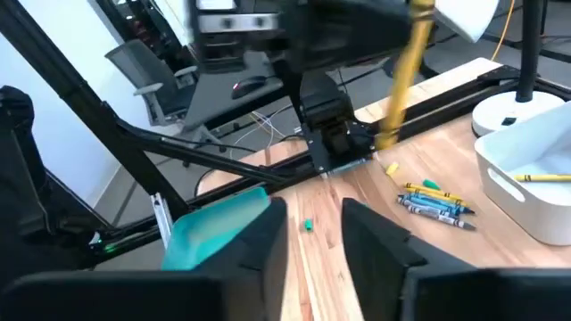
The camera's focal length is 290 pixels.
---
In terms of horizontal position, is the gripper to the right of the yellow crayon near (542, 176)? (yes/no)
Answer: no
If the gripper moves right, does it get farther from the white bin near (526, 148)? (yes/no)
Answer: no
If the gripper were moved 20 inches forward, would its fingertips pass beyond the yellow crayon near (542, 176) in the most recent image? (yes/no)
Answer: yes
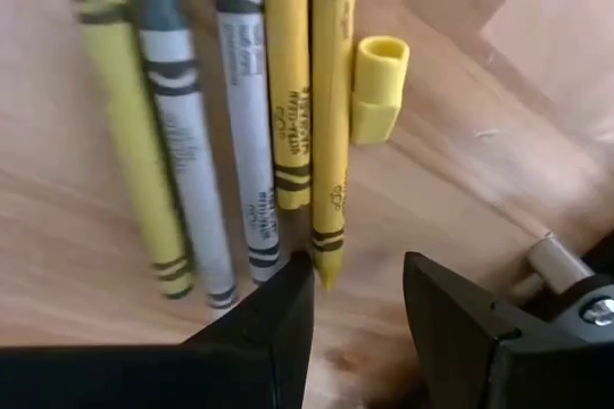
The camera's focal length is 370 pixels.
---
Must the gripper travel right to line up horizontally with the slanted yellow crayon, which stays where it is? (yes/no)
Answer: no
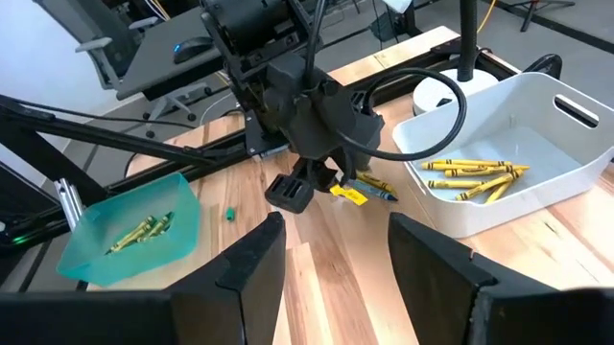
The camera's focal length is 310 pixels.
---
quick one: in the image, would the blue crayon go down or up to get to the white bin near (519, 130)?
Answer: up
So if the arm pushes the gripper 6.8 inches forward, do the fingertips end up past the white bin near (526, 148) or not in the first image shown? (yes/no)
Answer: no
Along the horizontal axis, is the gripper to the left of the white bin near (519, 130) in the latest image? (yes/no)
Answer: yes
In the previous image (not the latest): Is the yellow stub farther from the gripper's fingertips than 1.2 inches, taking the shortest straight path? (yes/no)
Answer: yes
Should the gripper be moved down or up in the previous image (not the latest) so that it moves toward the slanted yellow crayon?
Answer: up
